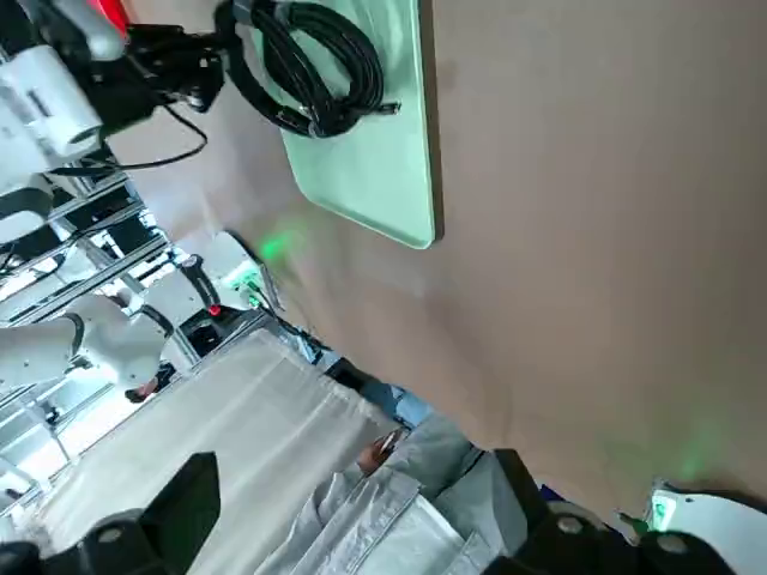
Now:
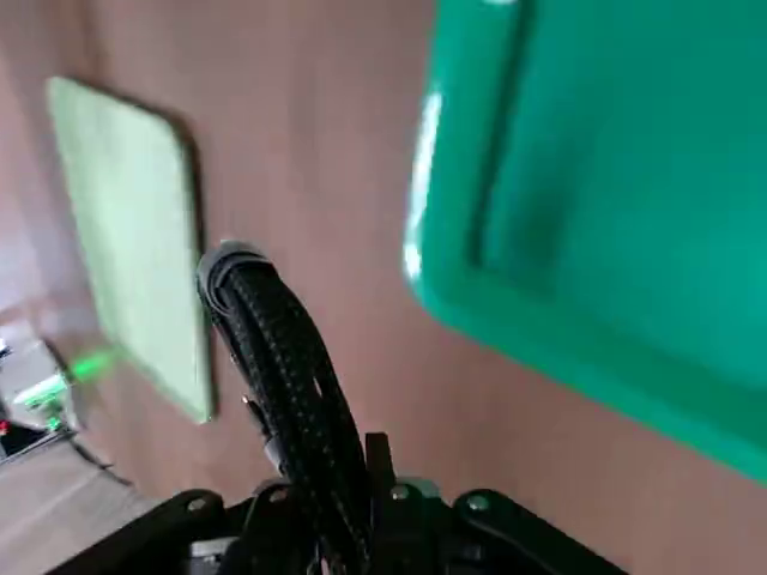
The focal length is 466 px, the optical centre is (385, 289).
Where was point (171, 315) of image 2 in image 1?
[381, 137]
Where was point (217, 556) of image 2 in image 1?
on the gripper
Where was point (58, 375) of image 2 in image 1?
[248, 260]
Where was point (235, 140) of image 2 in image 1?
out of view
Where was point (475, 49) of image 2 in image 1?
out of view
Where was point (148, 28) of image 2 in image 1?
out of view
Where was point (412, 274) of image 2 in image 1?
out of view
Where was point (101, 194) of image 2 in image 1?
hidden
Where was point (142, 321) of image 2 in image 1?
[341, 161]
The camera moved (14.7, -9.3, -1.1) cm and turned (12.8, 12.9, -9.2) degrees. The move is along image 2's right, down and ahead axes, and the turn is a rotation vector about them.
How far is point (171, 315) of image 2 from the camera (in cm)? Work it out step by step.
Match in image 1: (381, 137)
Lens distortion: small
Corrected for the turn = (381, 137) rotated by (-12.8, -12.9, 9.2) degrees = (293, 237)
Shift in x = 293 - 171 = 122 px
Pixels from centre = 293 - 385 = -92 px
Depth = (focal length × move right - pixels from centre × move ahead) / shift = (466 × 14.7 - (-92) × (-1.1)) / 122 = (6850.2 - 101.2) / 122 = 6749 / 122 = 55.3 cm
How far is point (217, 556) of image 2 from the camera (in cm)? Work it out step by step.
Match in image 1: it moves with the camera, so can't triangulate
Estimated depth ≈ 9.7 cm
